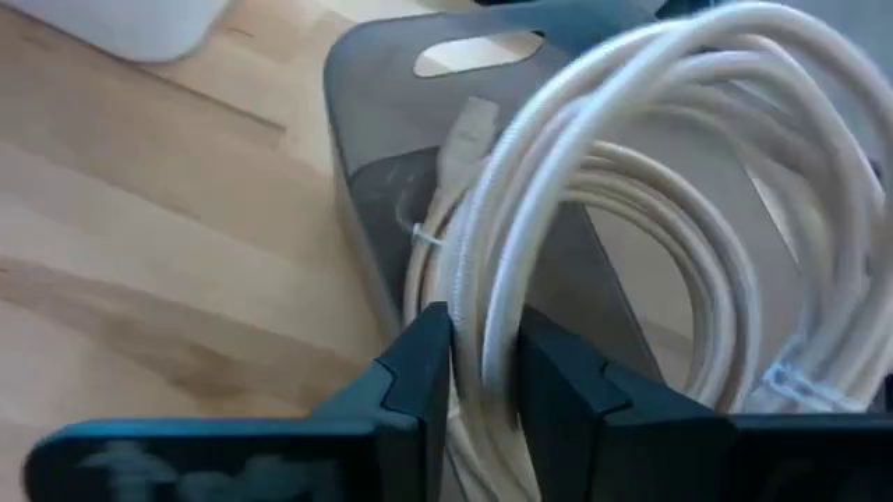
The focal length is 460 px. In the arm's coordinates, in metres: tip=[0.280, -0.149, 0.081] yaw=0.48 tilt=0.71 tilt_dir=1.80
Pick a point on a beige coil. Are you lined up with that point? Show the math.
Beige coil: pixel (656, 209)
Spot straight below the gripper: (487, 327)
Gap right in the image ≈ 0.059 m
Gap up in the image ≈ 0.039 m
Image right, in the arm's axes = (cos(yaw), sin(yaw)) = (cos(0.48), sin(0.48)) = (0.887, 0.462)
Image up, in the arm's axes = (-sin(yaw), cos(yaw)) = (-0.462, 0.887)
Move = gap right × image right + gap up × image up = 0.059 × (0.887, 0.462) + 0.039 × (-0.462, 0.887) = (0.034, 0.062) m
Goal = tip + move = (0.280, -0.149) + (0.034, 0.062) = (0.314, -0.087) m
Length of the move = √(0.034² + 0.062²) = 0.071 m
Lined up (within 0.02 m)? 0.071 ≥ 0.02, so no
